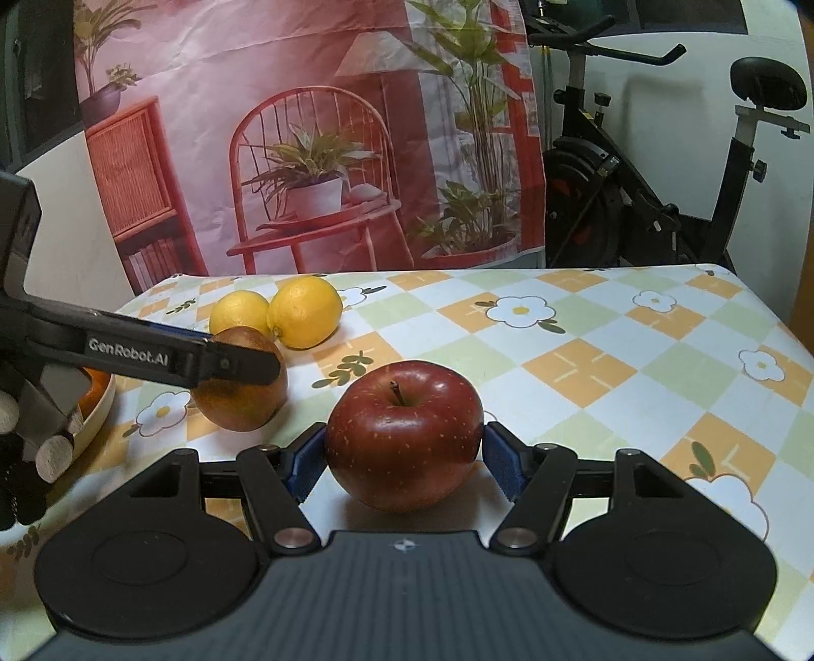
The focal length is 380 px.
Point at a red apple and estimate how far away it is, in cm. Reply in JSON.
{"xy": [405, 432], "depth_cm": 11.3}
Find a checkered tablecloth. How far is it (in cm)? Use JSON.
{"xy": [585, 356], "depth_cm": 23.3}
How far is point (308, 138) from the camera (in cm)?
80.4
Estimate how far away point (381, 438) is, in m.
0.11
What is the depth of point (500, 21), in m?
0.81
